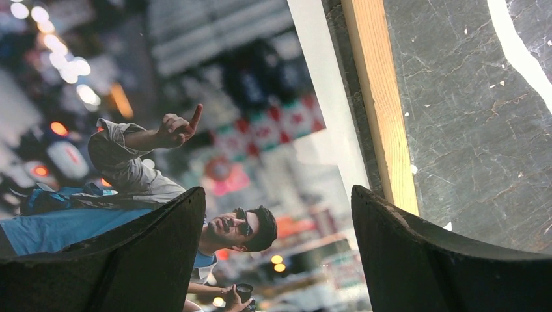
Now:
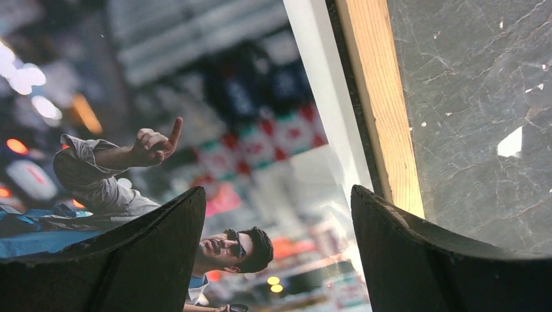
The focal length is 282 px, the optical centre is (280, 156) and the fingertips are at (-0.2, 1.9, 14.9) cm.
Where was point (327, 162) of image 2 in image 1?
[325, 145]
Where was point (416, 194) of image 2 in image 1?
[408, 170]
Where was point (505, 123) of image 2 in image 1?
[475, 114]
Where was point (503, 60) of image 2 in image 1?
[469, 60]
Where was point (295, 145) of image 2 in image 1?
[298, 129]
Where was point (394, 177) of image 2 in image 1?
[389, 154]
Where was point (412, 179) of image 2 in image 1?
[405, 156]
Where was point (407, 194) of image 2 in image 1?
[401, 169]
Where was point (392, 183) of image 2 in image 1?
[388, 159]
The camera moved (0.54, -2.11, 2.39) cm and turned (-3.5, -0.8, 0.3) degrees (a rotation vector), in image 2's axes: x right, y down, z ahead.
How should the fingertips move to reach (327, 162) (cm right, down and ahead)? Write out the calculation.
Same point in image 1: (325, 145)
Lens distortion: small
Without the rotation = (325, 145) rotated by (3.5, 0.8, -0.3) degrees = (329, 127)
Parallax in y = 127 − 162 = -35 px
Pixels from centre = 127 − 156 = -29 px
Depth = (focal length × move down − pixels from centre × move ahead) / parallax = (282 × (-2.11) − (-29) × 2.39) / (-35) = (-595.02 − (-69.31)) / (-35) = -525.71 / (-35) = 15.0 cm
Right of the camera = (x − centre x) × depth / focal length = (327 − 280) × 15.0 / 282 = 2.5 cm
Down from the camera = (y − centre y) × depth / focal length = (162 − 156) × 15.0 / 282 = 0.3 cm
Offset = (right, down, depth) − fingertips = (2.5, 0.3, 15.0) − (-0.2, 1.9, 14.9) = (2.7, -1.6, 0.1) cm
Between the fingers? maybe
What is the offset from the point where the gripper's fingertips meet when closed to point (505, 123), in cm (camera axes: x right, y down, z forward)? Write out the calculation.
Same point in image 1: (475, 114)
Lens distortion: small
Without the rotation = (475, 114) rotated by (3.5, 0.8, -0.3) degrees = (483, 95)
Parallax in y = 95 − 123 = -28 px
Pixels from centre = 95 − 156 = -61 px
Depth = (focal length × move down − pixels from centre × move ahead) / parallax = (282 × (-2.11) − (-61) × 2.39) / (-28) = (-595.02 − (-145.79)) / (-28) = -449.23 / (-28) = 16.0 cm
Right of the camera = (x − centre x) × depth / focal length = (505 − 280) × 16.0 / 282 = 12.8 cm
Down from the camera = (y − centre y) × depth / focal length = (123 − 156) × 16.0 / 282 = -1.9 cm
Offset = (right, down, depth) − fingertips = (12.8, -1.9, 16.0) − (-0.2, 1.9, 14.9) = (13.0, -3.8, 1.1) cm
Between the fingers? no
